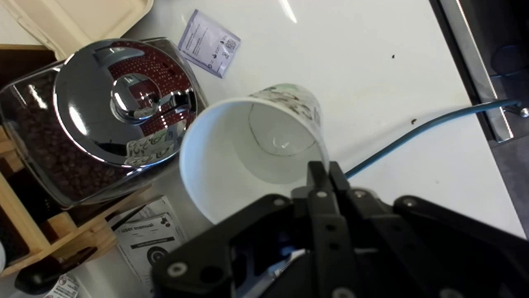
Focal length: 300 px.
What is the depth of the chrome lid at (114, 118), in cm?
30.2
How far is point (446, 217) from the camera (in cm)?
11.0
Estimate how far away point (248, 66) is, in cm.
41.4
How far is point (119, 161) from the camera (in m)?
0.30
